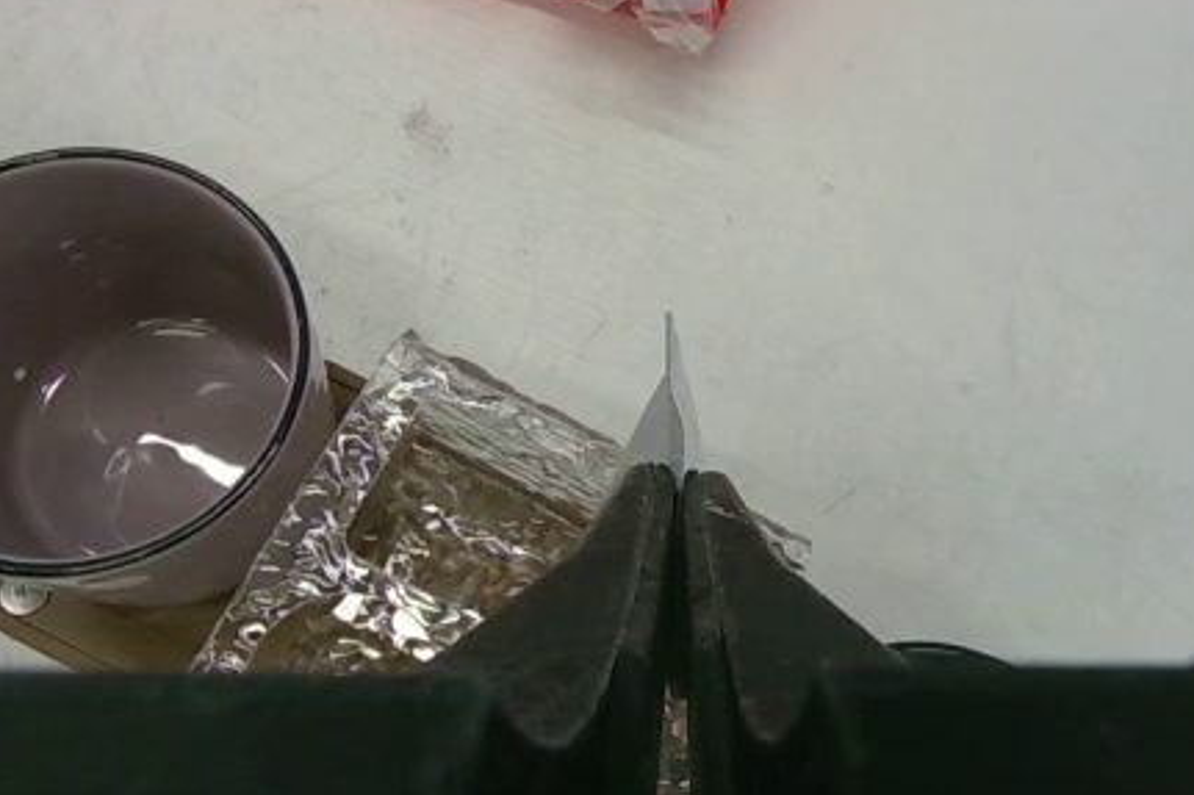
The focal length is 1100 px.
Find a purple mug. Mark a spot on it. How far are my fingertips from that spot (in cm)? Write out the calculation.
Where the fingertips would meet: pixel (673, 496), depth ≈ 14.9 cm
Purple mug: pixel (76, 397), depth ≈ 28.6 cm
Ahead = object depth − fingertip depth = 28.6 − 14.9 = 13.7 cm
Right of the fingertips ≈ -16.0 cm
Down from the fingertips ≈ -0.9 cm
Straight-line distance = √(ahead² + right² + down²) = √(13.7² + (-16.0)² + (-0.9)²) = 21.1 cm
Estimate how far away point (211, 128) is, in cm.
35.4
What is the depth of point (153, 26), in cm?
36.2
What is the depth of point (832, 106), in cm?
40.3
